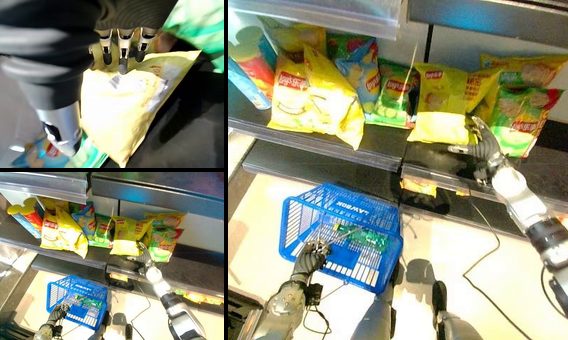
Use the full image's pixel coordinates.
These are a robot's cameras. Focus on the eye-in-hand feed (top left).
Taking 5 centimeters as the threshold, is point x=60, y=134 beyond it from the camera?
Yes
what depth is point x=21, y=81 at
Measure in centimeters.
From the lens, point x=21, y=81 is about 4.9 centimeters away.
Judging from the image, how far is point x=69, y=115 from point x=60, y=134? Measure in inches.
Point x=60, y=134 lies at a distance from point x=69, y=115 of about 0.6 inches.
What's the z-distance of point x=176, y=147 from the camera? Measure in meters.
From the viewpoint of this photo, point x=176, y=147 is 0.169 meters away.
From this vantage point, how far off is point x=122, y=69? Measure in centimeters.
The z-distance from the camera to point x=122, y=69 is 18.0 centimeters.
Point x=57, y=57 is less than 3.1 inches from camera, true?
Yes
